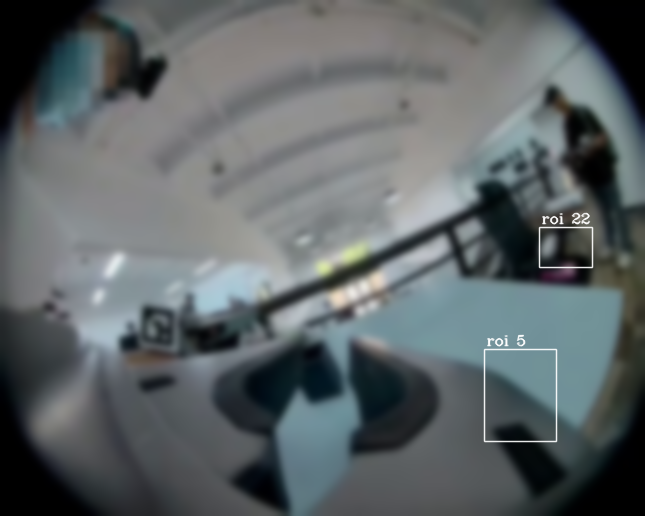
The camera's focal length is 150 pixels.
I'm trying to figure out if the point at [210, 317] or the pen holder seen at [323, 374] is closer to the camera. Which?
the point at [210, 317]
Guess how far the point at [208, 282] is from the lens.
5.18 m
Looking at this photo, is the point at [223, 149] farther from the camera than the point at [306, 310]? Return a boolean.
false
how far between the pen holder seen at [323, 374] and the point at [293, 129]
3.74 m
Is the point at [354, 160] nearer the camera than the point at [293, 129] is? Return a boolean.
false
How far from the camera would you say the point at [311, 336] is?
0.76 m
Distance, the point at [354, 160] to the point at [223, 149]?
3.70 m
